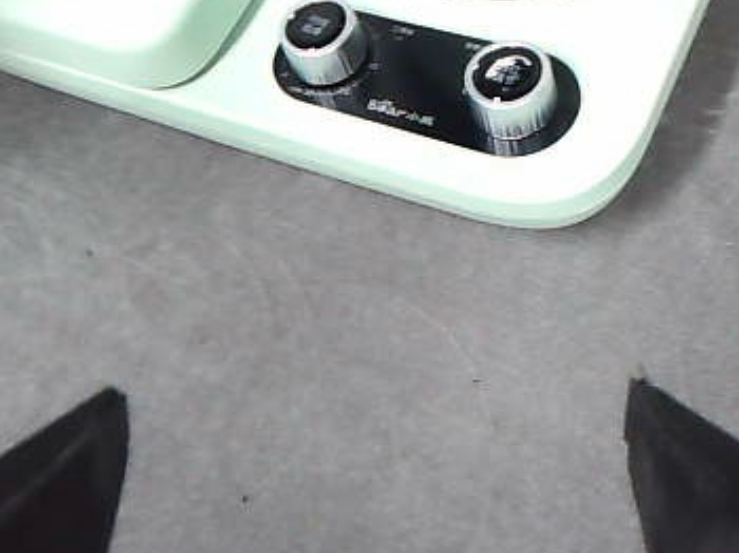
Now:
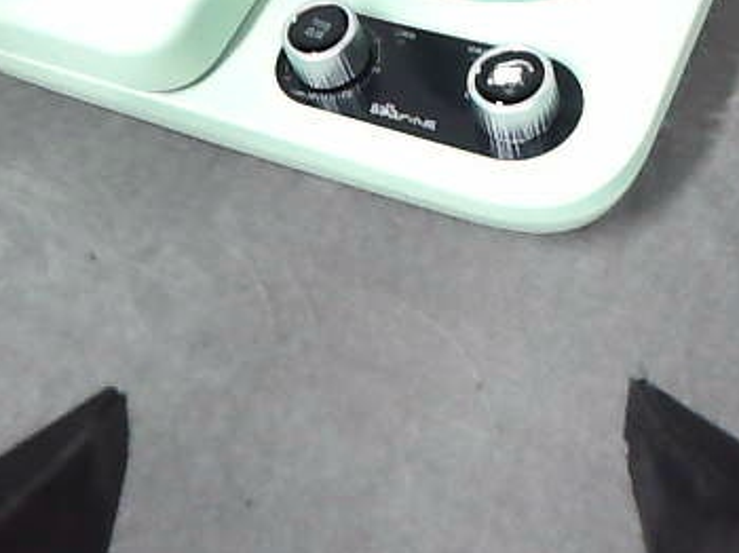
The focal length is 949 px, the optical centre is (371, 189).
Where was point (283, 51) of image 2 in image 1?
[281, 48]
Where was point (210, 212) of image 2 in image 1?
[207, 208]
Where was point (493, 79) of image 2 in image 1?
[490, 75]
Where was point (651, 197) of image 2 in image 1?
[648, 193]
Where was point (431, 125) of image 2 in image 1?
[429, 121]
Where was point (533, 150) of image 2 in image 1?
[530, 147]
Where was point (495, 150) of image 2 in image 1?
[492, 147]
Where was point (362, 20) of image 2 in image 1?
[359, 16]
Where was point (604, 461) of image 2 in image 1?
[601, 456]
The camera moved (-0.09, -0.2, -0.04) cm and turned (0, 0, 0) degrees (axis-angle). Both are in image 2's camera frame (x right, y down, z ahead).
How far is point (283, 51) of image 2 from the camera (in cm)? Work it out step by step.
Same point in image 1: (281, 48)
Lens distortion: small
With the camera's turn undone = (281, 48) rotated by (0, 0, 0) degrees = (281, 48)
Shift in y = 48 − 51 = -3 px, too small to triangulate
Depth by eye ≈ 41.3 cm
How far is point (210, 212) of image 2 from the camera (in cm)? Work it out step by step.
Same point in image 1: (207, 208)
Lens distortion: small
With the camera's turn undone = (207, 208) rotated by (0, 0, 0) degrees = (207, 208)
Shift in y = 208 − 212 = -4 px, too small to triangulate
Depth by eye ≈ 45.4 cm
